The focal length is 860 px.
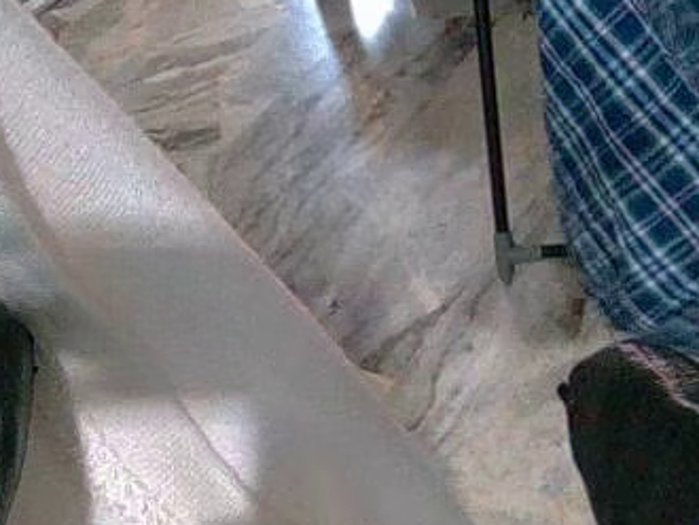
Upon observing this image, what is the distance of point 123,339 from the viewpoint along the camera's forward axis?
103mm

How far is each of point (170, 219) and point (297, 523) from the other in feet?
0.160

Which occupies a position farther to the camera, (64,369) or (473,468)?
(473,468)

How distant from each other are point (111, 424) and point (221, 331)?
0.019 m

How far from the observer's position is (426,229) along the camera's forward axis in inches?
47.77

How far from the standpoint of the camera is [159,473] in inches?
4.40

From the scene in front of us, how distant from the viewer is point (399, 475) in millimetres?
120

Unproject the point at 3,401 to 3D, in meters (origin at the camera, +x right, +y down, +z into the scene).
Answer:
(-0.035, 0.014, 0.082)

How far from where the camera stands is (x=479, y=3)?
39.82 inches

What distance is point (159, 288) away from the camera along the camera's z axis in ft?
0.338

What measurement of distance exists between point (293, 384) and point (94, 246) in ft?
0.109

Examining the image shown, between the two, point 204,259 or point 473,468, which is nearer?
point 204,259

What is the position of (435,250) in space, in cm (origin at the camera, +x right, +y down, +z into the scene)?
(11.2, -1.3, 117.7)

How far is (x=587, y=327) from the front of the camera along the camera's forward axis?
102.1 centimetres

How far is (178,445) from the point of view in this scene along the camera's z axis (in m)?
0.111

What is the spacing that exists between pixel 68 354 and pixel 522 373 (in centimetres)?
92.6

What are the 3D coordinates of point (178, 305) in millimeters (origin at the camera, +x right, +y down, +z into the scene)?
(-21, 5, 105)

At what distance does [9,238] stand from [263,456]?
0.046 meters

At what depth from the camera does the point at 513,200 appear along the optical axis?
47.71 inches

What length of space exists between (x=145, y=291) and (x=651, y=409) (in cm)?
5.8
